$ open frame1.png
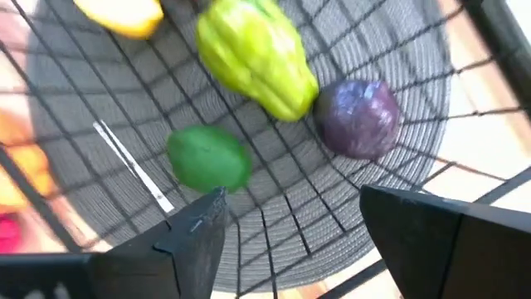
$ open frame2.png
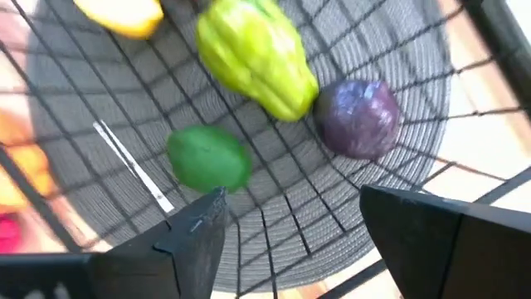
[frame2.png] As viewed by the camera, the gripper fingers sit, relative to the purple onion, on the left.
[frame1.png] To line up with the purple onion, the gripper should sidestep right.
